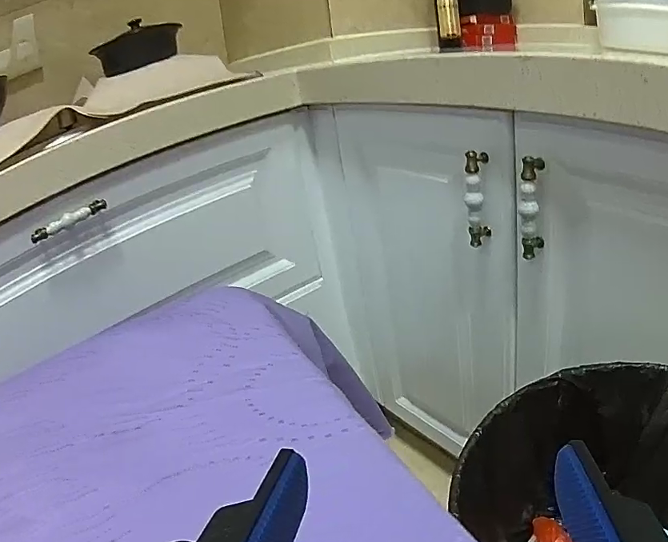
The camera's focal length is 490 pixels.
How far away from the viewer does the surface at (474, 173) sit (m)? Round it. 0.53 m.
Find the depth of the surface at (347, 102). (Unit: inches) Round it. 27 in.
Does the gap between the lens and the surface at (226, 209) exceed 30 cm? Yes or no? Yes.
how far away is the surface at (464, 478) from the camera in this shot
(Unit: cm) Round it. 31 cm.
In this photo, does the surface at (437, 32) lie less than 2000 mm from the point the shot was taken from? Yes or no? Yes.
